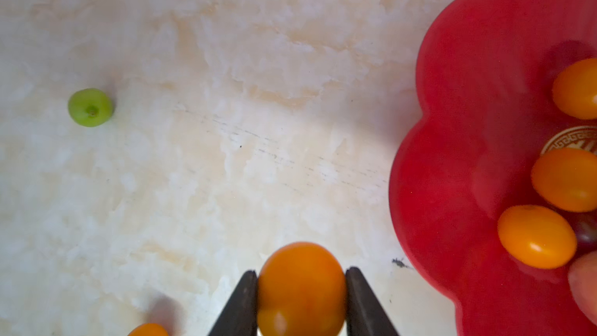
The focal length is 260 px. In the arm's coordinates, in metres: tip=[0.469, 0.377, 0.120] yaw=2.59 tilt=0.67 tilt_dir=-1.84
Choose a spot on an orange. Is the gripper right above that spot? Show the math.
Orange: at (302, 308)
Going straight down, the gripper lands at: (299, 283)
Offset right in the image: about 0.004 m
Offset up in the image: about -0.001 m
Image right, in the arm's axes = (cos(yaw), sin(yaw)) = (cos(2.59), sin(2.59)) = (-0.852, 0.524)
Image up, in the arm's axes = (-sin(yaw), cos(yaw)) = (-0.524, -0.852)
Move = offset right * image right + offset up * image up = 0.004 * (-0.852, 0.524) + (-0.001) * (-0.524, -0.852) = (-0.003, 0.003) m
Goal = tip + move = (0.469, 0.377) + (-0.003, 0.003) = (0.466, 0.380) m
Length of the move = sqrt((-0.003)^2 + 0.003^2) = 0.004 m
Lined up (within 0.02 m)? 0.004 < 0.02, so yes
